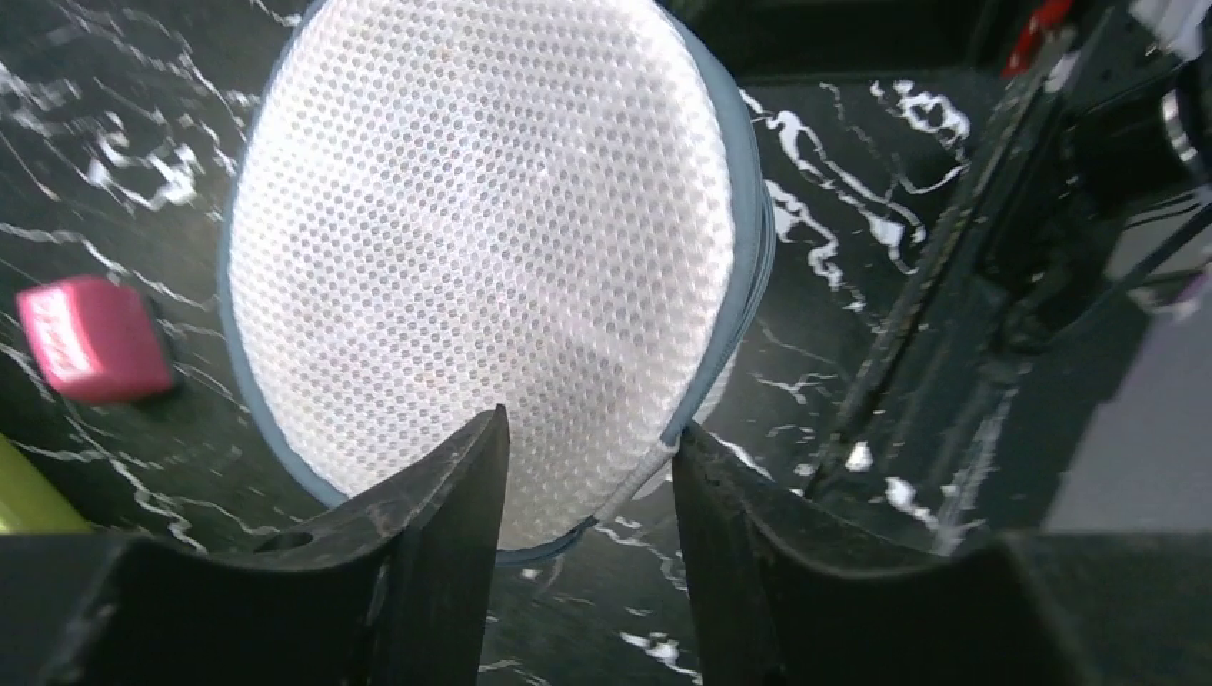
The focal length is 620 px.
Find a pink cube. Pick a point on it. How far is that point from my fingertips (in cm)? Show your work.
Where the fingertips would meet: pixel (586, 427), depth ≈ 14.9 cm
Pink cube: pixel (86, 320), depth ≈ 20.4 cm
Ahead = object depth - fingertip depth = 20.4 - 14.9 = 5.5 cm
Right of the fingertips ≈ -16.8 cm
Down from the fingertips ≈ -2.8 cm
Total distance = √(ahead² + right² + down²) = √(5.5² + (-16.8)² + (-2.8)²) = 17.9 cm
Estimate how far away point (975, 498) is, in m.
0.325
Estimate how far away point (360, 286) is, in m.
0.170
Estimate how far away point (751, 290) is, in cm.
12.5
